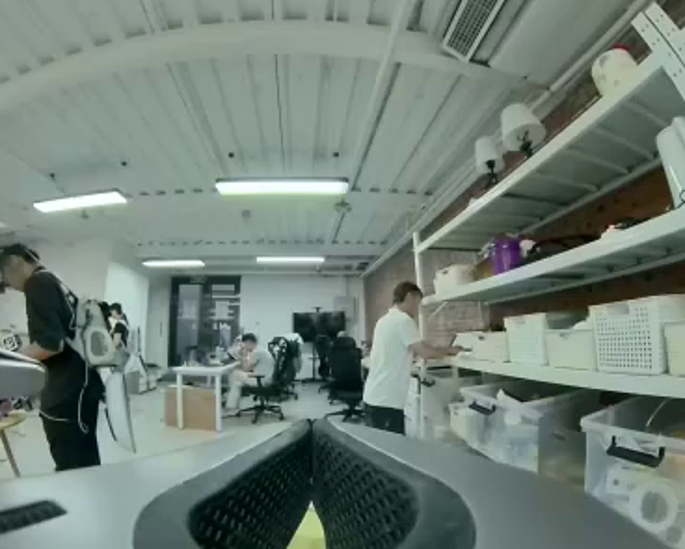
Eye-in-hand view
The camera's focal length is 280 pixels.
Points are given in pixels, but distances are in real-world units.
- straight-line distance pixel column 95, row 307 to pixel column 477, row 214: 2029mm
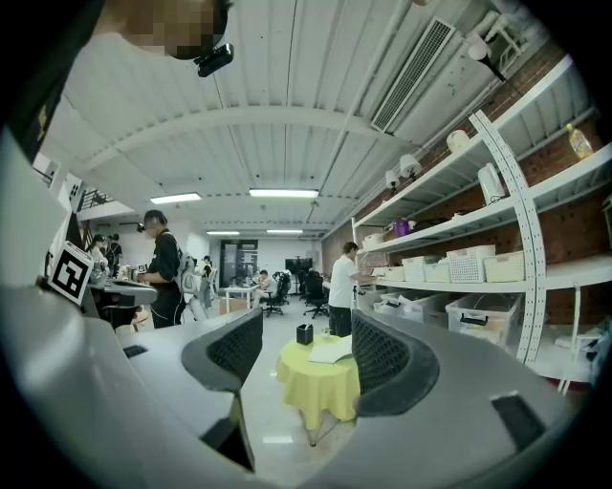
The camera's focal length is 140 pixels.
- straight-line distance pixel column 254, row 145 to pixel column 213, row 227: 4202mm
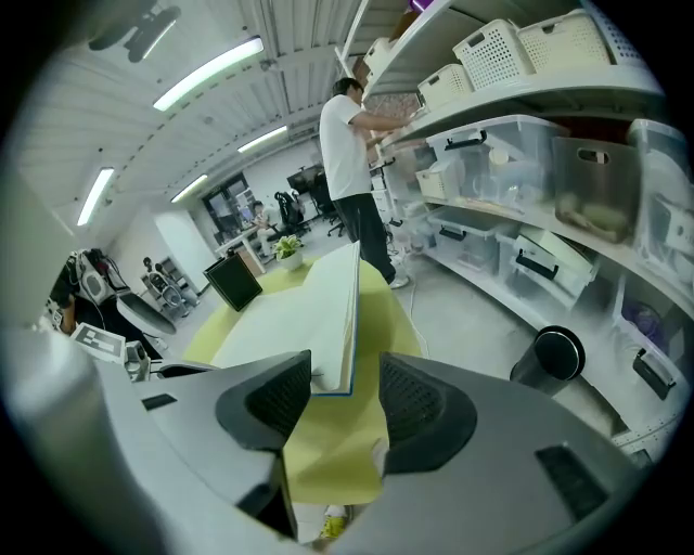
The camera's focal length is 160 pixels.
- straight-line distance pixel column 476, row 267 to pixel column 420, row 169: 681mm
